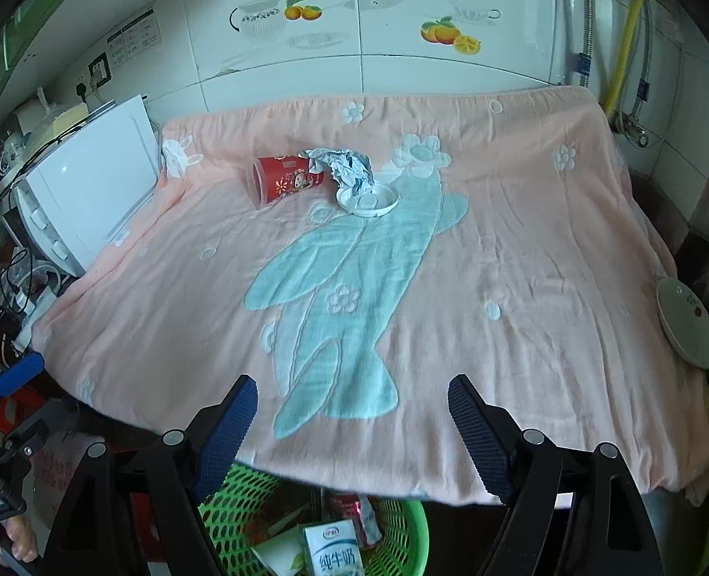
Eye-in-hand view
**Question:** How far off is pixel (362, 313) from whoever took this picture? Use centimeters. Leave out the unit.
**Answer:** 31.4

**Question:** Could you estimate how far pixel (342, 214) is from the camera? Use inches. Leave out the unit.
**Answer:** 17.1

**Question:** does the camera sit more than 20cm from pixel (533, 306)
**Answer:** yep

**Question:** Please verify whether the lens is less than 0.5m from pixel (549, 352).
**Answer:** yep

